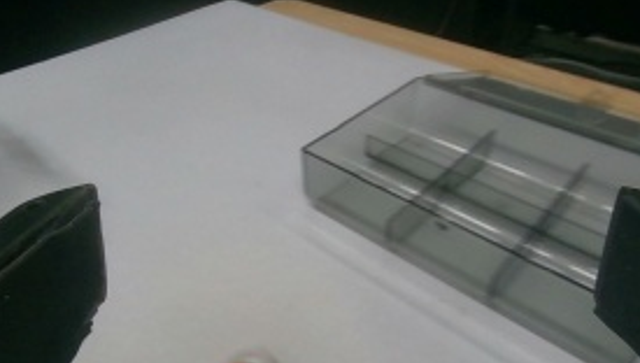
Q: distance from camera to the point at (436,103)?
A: The point at (436,103) sits about 0.358 meters away.
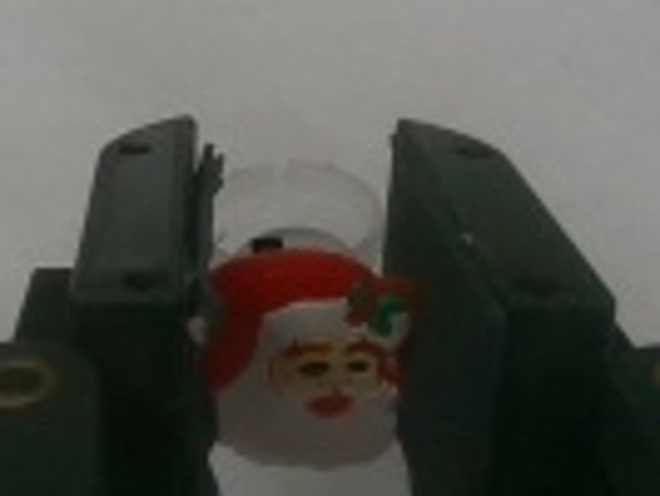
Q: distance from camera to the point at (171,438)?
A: The point at (171,438) sits about 0.076 meters away.
